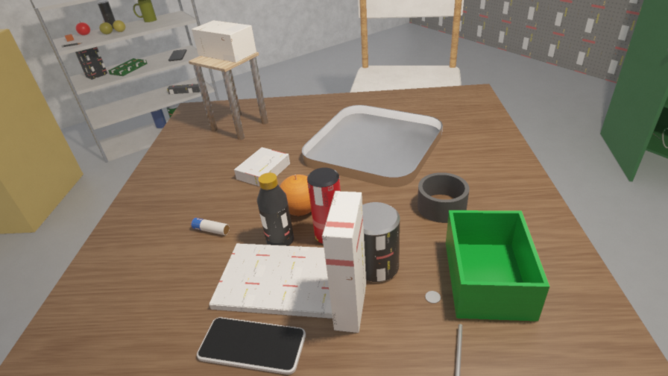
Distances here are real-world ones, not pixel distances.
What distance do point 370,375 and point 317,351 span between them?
8.0 centimetres

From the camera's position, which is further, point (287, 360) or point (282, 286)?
point (282, 286)

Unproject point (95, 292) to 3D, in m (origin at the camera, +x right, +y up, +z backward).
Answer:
(-0.394, -0.172, -0.722)

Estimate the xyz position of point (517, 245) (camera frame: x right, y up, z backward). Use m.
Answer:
(0.293, -0.093, -0.699)

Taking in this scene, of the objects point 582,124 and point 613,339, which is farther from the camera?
point 582,124

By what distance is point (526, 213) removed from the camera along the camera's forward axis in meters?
0.794

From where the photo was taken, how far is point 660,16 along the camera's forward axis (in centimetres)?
169.5

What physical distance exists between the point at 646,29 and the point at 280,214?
1.883 metres

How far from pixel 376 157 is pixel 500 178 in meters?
0.263

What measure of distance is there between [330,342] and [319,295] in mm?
78

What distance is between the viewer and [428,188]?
0.840 meters

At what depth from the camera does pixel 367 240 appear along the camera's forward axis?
0.637 m

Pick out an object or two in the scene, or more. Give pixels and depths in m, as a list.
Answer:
- tray (374, 145): 1.019 m
- can (322, 196): 0.700 m
- box (345, 259): 0.535 m

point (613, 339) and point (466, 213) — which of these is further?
point (466, 213)

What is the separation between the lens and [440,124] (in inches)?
40.58

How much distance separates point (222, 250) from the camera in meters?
0.779

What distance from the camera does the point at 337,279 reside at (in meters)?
0.559

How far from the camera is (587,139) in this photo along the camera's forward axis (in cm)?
218.7
